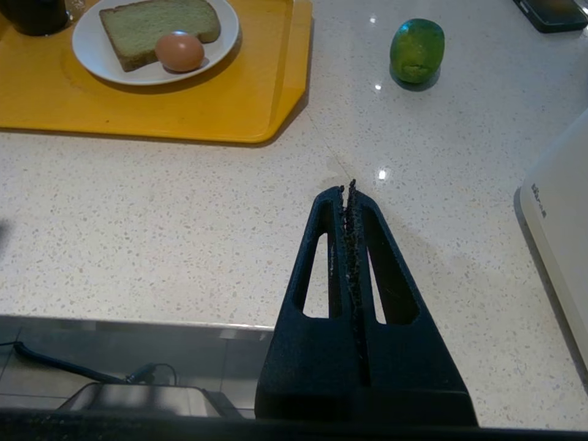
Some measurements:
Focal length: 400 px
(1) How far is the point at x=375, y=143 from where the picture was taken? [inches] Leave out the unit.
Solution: 16.6
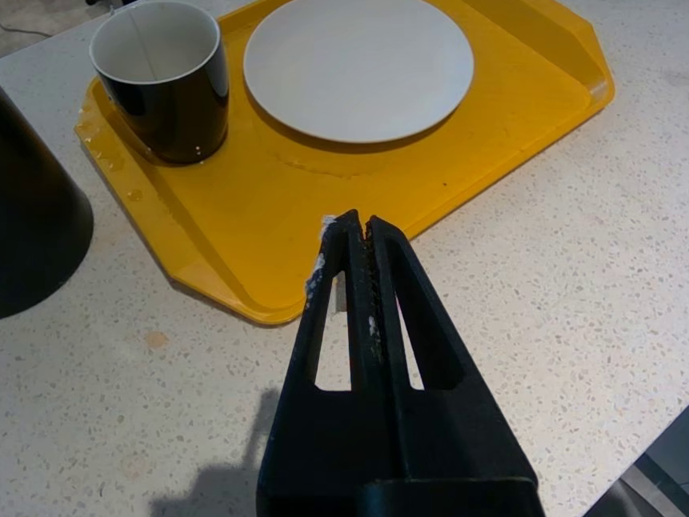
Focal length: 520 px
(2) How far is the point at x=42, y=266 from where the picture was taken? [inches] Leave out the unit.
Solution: 13.3
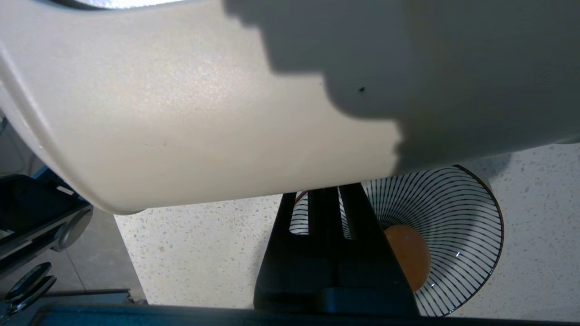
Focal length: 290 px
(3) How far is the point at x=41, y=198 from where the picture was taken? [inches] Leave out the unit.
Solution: 25.2
